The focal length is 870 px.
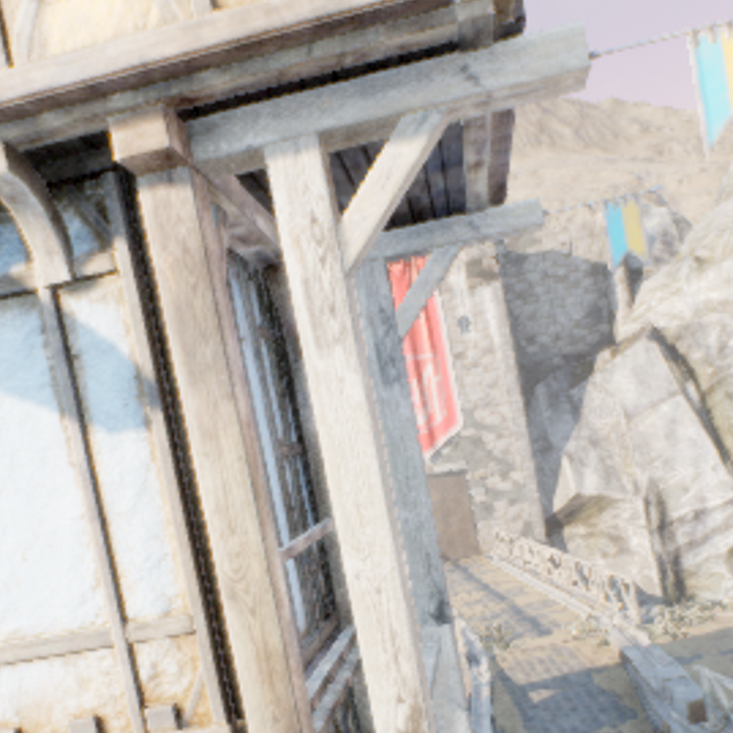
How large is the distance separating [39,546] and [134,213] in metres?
1.72

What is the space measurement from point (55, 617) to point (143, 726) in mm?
713

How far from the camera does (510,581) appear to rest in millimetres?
29835

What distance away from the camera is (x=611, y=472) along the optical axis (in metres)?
38.6

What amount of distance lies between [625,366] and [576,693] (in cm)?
2493

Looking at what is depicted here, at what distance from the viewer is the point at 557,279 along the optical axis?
4297 cm

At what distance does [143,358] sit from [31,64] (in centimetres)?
130

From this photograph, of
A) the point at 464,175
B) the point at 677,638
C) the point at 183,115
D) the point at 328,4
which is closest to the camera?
the point at 328,4

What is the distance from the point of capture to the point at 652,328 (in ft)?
134

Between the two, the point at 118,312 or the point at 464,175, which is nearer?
the point at 118,312

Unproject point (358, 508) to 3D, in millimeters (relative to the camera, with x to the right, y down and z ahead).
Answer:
(-36, 670, 3956)

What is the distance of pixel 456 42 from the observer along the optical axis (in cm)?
406

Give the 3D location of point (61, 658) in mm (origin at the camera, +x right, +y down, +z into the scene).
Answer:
(-1562, 1502, 4269)

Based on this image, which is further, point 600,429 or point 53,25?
point 600,429

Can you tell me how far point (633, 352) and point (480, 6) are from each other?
38472 mm

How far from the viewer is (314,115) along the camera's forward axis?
4.15m

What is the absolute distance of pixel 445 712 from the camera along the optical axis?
254 inches

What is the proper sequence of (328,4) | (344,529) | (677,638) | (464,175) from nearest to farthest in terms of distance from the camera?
(328,4) < (344,529) < (464,175) < (677,638)

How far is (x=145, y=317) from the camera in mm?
4328

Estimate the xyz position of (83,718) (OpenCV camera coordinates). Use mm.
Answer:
(-1445, 1797, 4197)

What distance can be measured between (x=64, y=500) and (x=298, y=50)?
92.5 inches

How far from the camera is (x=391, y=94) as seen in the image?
4111 mm
